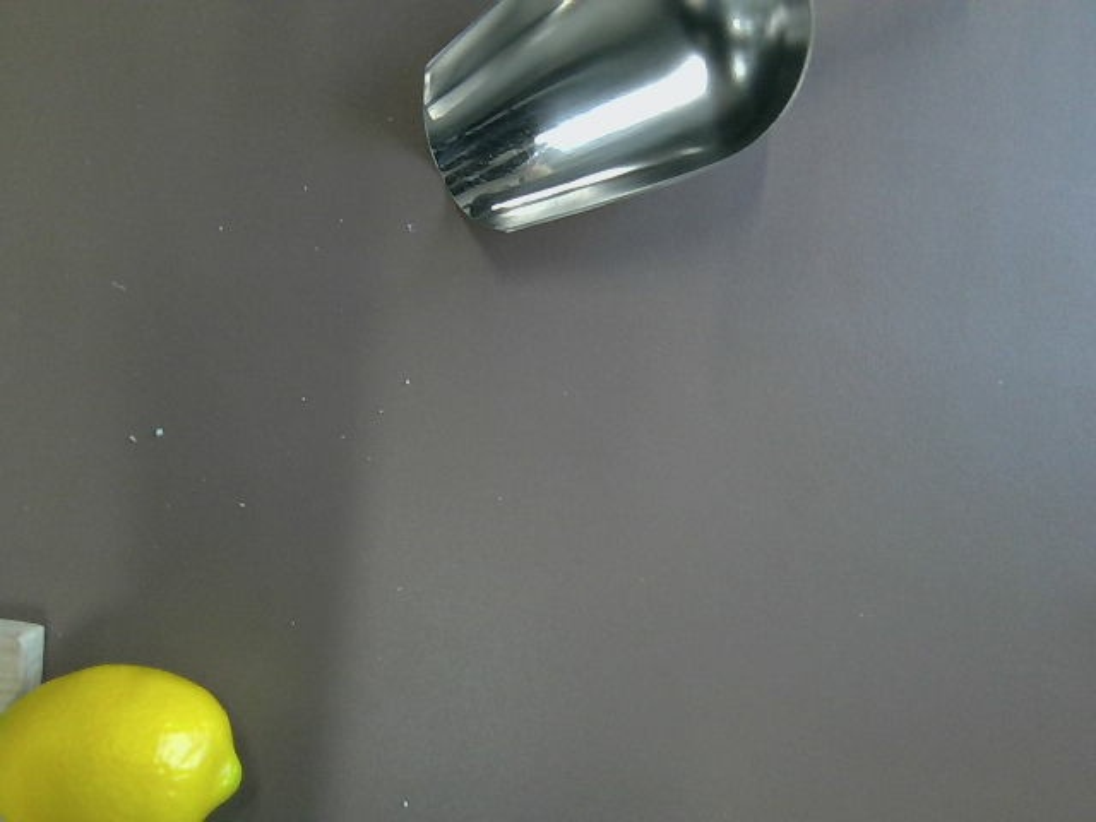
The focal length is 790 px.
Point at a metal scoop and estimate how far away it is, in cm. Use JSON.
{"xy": [617, 95], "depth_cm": 29.7}
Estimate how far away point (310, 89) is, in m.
0.32
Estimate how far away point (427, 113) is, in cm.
30.8
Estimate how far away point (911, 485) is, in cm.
34.1
